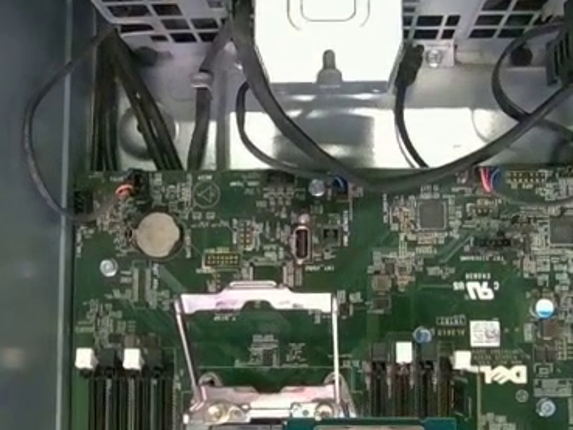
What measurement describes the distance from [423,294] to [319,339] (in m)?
0.05

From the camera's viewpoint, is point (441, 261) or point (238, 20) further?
point (441, 261)

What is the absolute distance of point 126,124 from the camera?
0.31 meters

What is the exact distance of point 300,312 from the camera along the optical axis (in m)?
0.27

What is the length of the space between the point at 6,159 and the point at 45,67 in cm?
5.3

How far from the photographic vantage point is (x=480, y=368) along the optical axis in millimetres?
261

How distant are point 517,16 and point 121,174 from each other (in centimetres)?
18.9

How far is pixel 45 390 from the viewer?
0.859 feet

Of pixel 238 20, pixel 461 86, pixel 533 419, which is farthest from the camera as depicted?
pixel 461 86

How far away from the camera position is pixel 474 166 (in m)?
0.27

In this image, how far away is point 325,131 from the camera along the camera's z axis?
0.30 metres

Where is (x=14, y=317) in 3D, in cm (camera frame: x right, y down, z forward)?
(-10.3, 3.9, 24.0)

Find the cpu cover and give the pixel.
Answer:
[255,300]

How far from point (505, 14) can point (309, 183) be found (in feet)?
0.37

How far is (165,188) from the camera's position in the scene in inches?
11.33

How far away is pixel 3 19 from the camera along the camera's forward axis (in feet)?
0.80

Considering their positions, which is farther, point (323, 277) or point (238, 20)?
point (323, 277)

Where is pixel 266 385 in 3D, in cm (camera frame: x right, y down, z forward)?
(-0.9, 7.6, 26.9)
